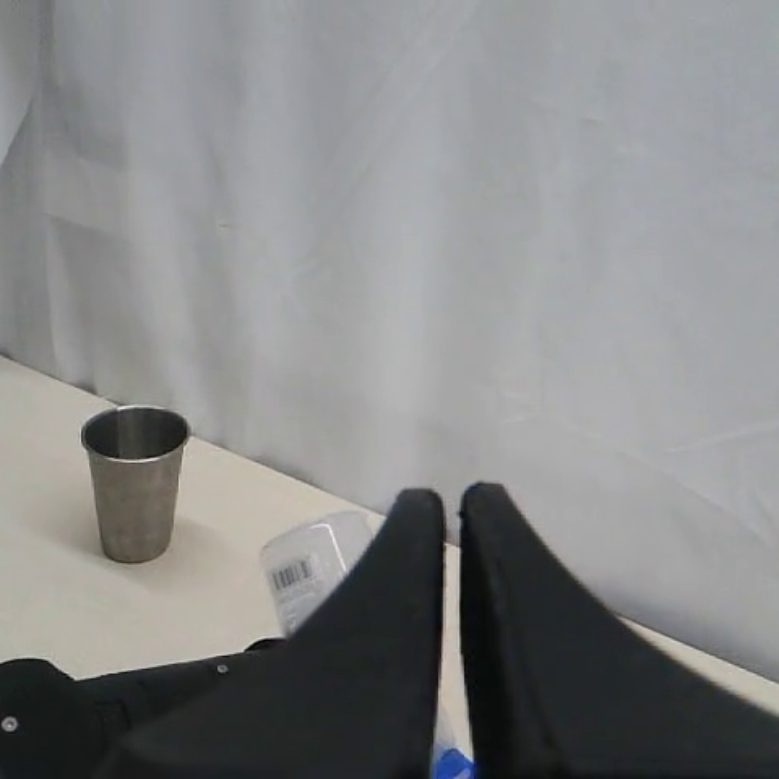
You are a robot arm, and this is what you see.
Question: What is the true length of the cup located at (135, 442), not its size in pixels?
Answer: 14.3 centimetres.

